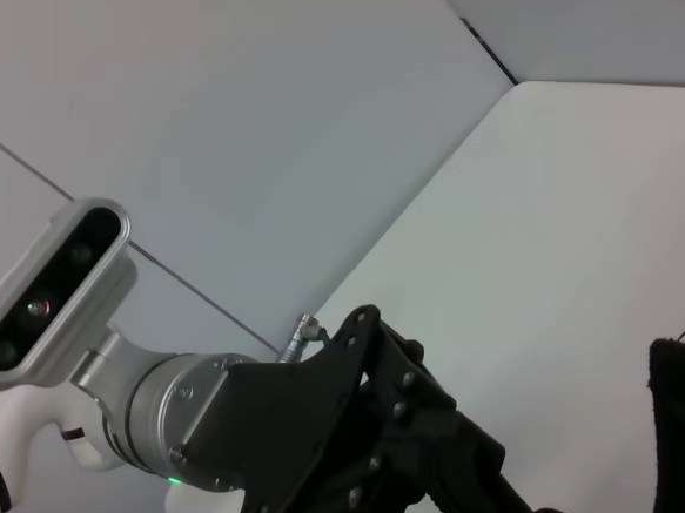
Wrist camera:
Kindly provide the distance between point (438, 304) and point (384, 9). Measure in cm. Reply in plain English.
approx 32.4 cm
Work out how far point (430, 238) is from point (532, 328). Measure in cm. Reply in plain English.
Approximately 20.6 cm.
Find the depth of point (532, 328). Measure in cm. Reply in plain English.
Estimated at 53.5 cm.
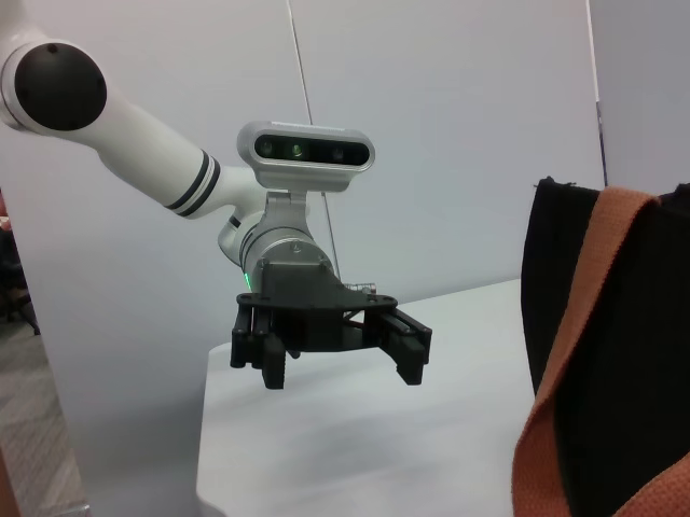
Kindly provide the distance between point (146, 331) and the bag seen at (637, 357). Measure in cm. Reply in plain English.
approx 70.9 cm
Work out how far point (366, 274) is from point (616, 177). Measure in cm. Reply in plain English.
Approximately 38.4 cm.
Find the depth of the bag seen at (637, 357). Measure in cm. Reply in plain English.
Estimated at 31.3 cm.
